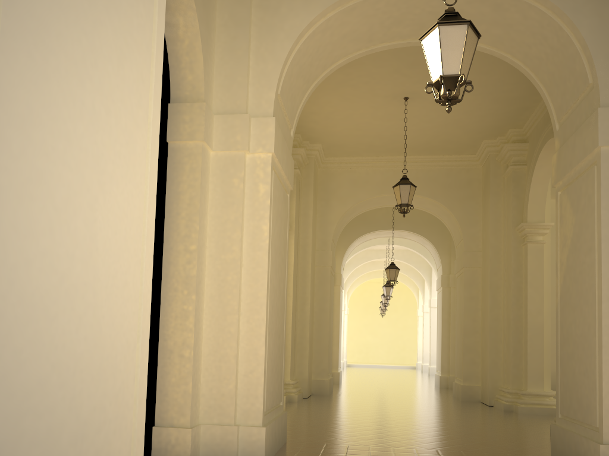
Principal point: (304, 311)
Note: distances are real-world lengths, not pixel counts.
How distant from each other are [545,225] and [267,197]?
8.05m

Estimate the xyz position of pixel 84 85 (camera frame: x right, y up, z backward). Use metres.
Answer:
(-0.92, 0.94, -2.18)

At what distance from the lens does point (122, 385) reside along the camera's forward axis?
2561mm

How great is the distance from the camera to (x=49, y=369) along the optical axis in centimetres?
198

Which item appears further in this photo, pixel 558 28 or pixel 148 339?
pixel 558 28

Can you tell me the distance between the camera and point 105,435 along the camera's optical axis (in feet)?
7.91

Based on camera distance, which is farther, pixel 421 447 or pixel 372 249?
pixel 372 249

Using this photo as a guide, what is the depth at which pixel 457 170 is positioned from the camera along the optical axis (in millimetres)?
14212

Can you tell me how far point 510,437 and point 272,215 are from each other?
514cm

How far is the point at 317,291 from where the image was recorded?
47.5ft

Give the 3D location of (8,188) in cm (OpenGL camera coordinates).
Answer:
(-99, 41, -174)

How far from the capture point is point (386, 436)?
791cm

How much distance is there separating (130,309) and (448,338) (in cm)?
1679

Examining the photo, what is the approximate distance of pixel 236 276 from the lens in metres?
5.92

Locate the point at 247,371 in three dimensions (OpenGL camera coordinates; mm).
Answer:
(-654, -689, -5932)

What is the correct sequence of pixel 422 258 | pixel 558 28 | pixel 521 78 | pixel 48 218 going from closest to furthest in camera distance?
pixel 48 218 → pixel 558 28 → pixel 521 78 → pixel 422 258

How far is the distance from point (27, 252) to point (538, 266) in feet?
38.4

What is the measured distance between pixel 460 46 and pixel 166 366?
4135 mm

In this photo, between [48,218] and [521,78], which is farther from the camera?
[521,78]

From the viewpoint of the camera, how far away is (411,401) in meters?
13.3

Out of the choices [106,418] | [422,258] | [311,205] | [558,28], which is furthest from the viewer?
[422,258]

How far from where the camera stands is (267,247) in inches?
236

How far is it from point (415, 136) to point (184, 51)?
329 inches
